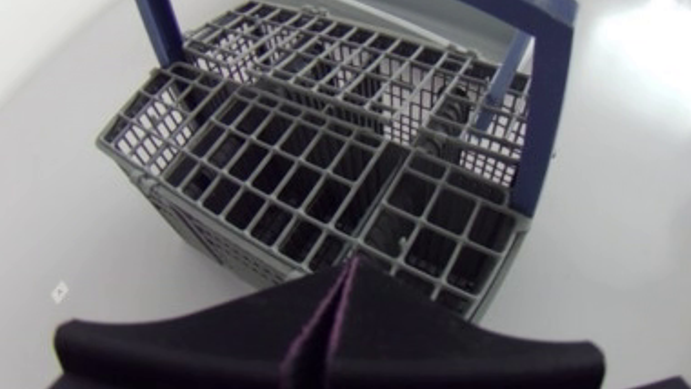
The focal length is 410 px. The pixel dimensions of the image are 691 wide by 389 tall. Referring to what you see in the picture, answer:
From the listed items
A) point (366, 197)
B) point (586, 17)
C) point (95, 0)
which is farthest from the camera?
point (95, 0)

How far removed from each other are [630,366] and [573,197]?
0.14 m

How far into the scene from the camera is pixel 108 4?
1.828ft

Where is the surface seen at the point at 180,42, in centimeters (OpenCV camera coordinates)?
(-10.2, -9.0, 22.5)

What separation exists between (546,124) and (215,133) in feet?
0.50

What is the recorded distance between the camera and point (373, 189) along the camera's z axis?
0.18 metres

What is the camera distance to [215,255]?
0.27 meters

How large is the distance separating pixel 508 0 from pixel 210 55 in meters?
0.19

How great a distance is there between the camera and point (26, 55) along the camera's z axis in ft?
1.54

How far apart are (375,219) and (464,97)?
0.276 ft

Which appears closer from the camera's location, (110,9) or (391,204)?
(391,204)

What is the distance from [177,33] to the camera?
218mm

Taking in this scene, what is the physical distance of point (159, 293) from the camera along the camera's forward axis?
0.926 ft

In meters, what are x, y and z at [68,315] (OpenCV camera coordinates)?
(-0.231, 0.104, 0.276)

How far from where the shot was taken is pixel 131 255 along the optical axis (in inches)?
11.90

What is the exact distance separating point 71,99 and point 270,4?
34.4 cm

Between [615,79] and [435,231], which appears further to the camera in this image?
[615,79]

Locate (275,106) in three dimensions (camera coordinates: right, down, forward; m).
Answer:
(-0.036, -0.044, 0.204)

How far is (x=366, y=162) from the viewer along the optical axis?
0.19 metres

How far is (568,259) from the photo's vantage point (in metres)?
0.26

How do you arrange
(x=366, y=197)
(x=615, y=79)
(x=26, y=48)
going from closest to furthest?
1. (x=366, y=197)
2. (x=615, y=79)
3. (x=26, y=48)

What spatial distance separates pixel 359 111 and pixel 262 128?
0.05 metres

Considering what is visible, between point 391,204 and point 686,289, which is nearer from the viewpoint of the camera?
point 391,204
